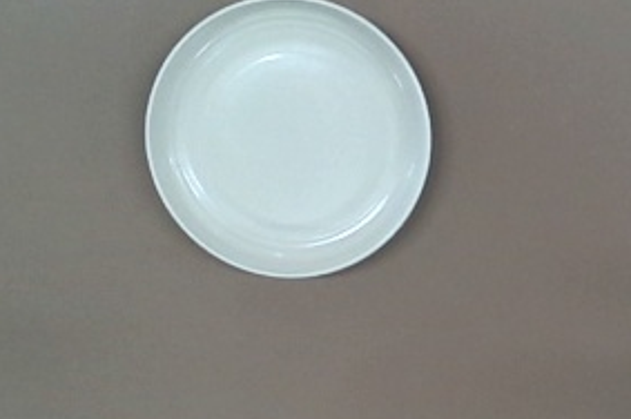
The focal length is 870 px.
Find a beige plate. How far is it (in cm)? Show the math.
Pixel: (288, 134)
Edge pixels: (146, 137), (431, 137)
Apparent span = 431 - 146 = 285 px
Physical span ≈ 20.1 cm
Distance from the camera = focal length × physical span / apparent span = 870 × 20.1 / 285 = 61.4 cm
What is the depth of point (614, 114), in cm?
63.0
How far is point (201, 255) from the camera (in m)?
0.65
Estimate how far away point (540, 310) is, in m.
0.66
